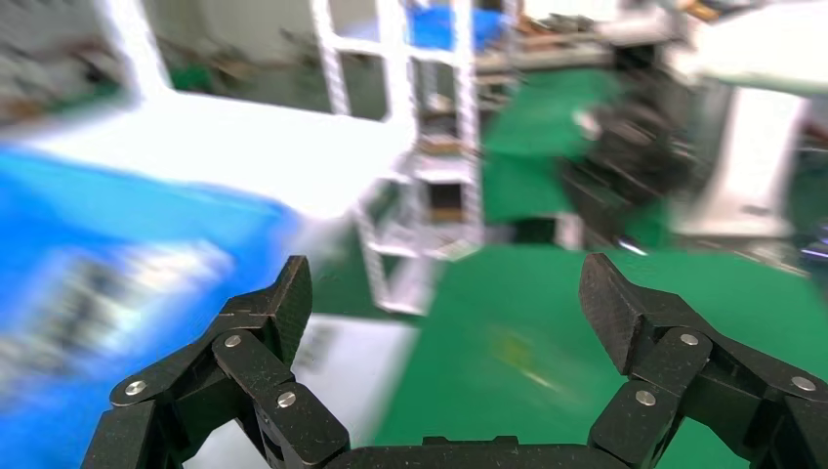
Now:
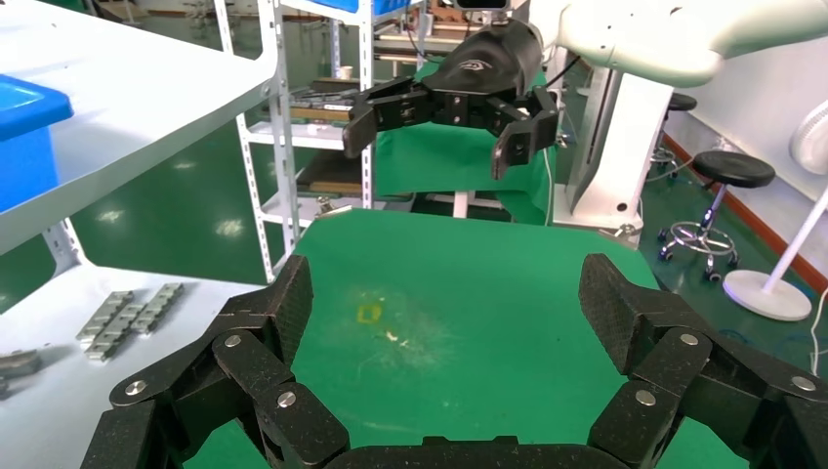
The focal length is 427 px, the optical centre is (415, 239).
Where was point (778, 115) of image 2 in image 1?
out of view
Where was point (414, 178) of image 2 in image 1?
[522, 202]
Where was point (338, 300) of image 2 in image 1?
[478, 340]
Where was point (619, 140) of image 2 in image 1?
[749, 139]
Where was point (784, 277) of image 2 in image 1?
out of view
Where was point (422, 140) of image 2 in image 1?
[528, 163]
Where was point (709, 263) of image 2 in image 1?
out of view
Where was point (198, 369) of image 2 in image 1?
on the gripper
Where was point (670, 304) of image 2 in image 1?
on the gripper
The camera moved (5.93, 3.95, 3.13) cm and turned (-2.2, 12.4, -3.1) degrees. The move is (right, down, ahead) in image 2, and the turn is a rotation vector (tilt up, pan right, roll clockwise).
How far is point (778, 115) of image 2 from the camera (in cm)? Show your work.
Same point in image 1: out of view, so can't triangulate
Depth by eye ≈ 236.3 cm
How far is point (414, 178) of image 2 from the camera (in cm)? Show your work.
Same point in image 1: (522, 202)
Lens distortion: small
Corrected for the turn = (522, 202) rotated by (2.2, -12.4, 3.1) degrees = (430, 190)
Disparity in x = 430 - 414 = 16 px
Pixels from centre = 430 - 415 = 15 px
Depth = (focal length * move right - pixels from centre * move ahead) / disparity = (427 * 5.93 - 15 * 3.13) / 16 = (2532.11 - 46.95) / 16 = 2485.16 / 16 = 155.3 cm
